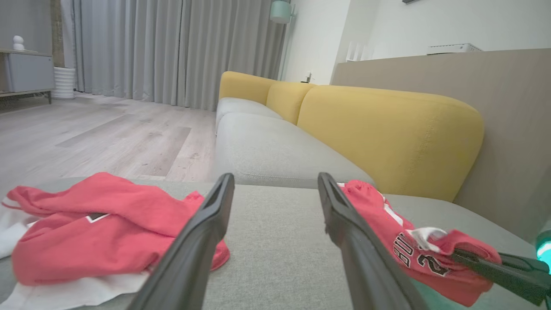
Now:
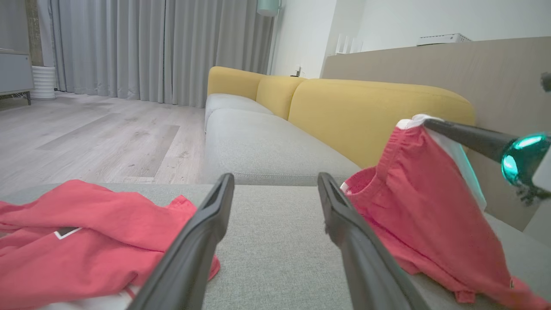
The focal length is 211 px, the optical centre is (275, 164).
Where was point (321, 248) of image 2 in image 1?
[324, 245]
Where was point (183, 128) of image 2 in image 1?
[194, 130]
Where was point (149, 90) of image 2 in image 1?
[162, 92]
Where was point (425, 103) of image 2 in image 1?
[431, 112]
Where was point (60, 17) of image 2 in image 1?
[81, 21]
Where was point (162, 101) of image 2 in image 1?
[175, 104]
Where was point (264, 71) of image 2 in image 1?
[275, 77]
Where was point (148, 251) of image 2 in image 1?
[167, 237]
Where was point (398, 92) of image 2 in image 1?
[406, 100]
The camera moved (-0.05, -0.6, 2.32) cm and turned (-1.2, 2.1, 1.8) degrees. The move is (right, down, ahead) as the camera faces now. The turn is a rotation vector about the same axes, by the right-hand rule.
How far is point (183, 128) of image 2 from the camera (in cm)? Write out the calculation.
Same point in image 1: (194, 130)
Lens distortion: small
Corrected for the turn = (194, 130) rotated by (1.2, -2.1, -1.8) degrees = (184, 128)
Parallax in x = 184 − 183 = 1 px, too small to triangulate
Depth by eye ≈ 209.2 cm
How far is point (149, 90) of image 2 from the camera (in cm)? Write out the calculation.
Same point in image 1: (162, 92)
Lens distortion: small
Corrected for the turn = (162, 92) rotated by (1.2, -2.1, -1.8) degrees = (149, 89)
Parallax in y = 89 − 90 = -1 px, too small to triangulate
Depth by eye ≈ 310.8 cm
